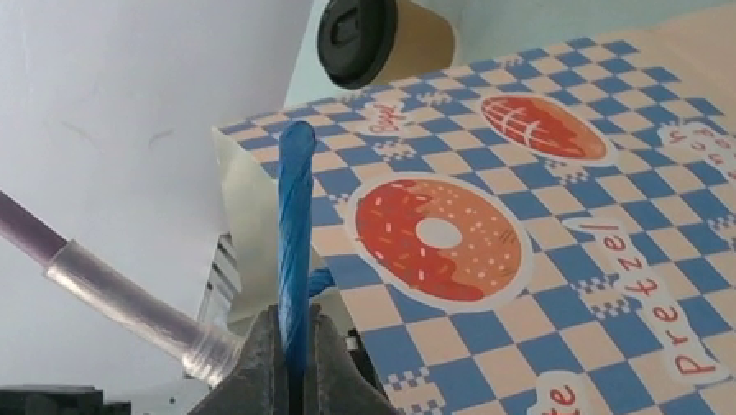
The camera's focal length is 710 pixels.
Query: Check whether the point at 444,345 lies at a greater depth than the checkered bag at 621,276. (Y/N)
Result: N
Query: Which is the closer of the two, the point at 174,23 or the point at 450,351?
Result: the point at 450,351
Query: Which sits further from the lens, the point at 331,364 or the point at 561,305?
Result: the point at 561,305
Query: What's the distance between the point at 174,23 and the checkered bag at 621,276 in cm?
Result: about 69.6 cm
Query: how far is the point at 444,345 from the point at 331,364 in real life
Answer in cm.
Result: about 7.2 cm
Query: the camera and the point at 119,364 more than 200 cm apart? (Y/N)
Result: N
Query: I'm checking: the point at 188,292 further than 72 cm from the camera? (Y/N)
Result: Y
